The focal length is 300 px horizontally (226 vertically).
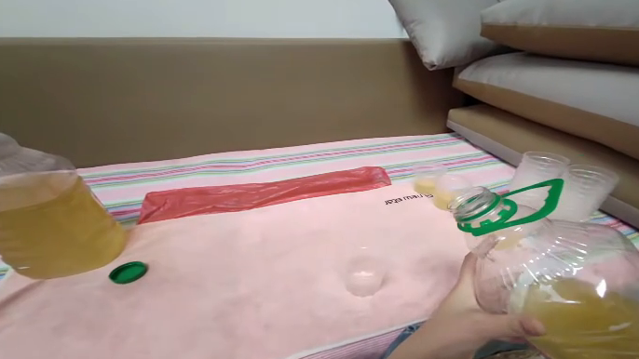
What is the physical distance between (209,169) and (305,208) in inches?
13.29

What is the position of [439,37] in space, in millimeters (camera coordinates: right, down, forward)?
(287, -454, 681)

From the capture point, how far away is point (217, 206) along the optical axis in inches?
24.04

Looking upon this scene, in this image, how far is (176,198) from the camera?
62.8cm

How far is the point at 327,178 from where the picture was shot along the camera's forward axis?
0.642 m

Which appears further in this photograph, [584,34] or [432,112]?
[432,112]

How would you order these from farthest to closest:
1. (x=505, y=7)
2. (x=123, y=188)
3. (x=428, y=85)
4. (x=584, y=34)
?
(x=428, y=85) → (x=123, y=188) → (x=505, y=7) → (x=584, y=34)

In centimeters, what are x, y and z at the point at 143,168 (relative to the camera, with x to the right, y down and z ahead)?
(-43.9, -3.7, 83.0)

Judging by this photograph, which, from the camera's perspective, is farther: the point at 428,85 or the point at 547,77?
the point at 428,85

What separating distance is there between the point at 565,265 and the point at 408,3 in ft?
2.840

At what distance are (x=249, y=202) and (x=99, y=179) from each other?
41.8cm

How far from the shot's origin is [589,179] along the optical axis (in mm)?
408

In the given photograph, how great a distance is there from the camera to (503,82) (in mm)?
628

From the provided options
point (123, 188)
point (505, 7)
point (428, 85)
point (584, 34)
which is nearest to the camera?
point (584, 34)

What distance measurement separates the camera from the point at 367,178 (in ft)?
2.093

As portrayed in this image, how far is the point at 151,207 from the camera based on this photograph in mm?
609

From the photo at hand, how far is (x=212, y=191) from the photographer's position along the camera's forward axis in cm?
64.9

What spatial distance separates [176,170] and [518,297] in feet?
2.619

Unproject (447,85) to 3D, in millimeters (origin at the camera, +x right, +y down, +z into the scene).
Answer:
(409, -399, 905)

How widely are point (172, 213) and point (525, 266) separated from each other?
0.580 m

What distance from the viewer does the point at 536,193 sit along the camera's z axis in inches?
16.68

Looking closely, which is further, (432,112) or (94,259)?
(432,112)

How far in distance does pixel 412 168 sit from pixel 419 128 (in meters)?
0.352
